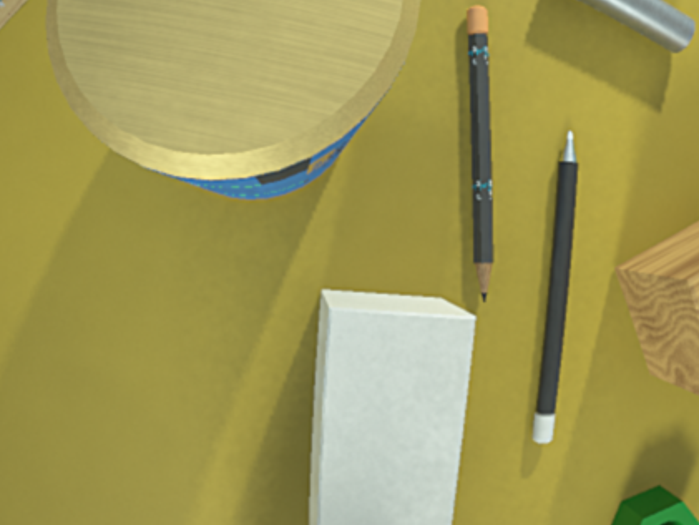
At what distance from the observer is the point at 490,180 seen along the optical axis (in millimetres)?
211

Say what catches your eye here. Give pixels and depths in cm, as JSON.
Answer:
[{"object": "can", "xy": [233, 27], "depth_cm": 9.9}, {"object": "pen", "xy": [557, 293], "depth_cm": 21.6}, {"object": "box", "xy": [387, 434], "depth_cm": 17.5}, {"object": "pencil", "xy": [480, 145], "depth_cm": 20.9}, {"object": "nut", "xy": [640, 524], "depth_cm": 21.6}]

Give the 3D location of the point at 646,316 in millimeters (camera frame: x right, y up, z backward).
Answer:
(118, -21, -214)

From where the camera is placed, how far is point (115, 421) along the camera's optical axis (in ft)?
0.691

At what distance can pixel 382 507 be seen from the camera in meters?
0.177

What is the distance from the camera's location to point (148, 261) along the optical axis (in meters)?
0.208

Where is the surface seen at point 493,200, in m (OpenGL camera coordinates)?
(0.055, 0.024, -0.219)

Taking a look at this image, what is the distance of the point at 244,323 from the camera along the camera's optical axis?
0.213 metres

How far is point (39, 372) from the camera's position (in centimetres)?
20.6

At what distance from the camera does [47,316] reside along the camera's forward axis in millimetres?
205

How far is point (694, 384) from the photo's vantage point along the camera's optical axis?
0.195m
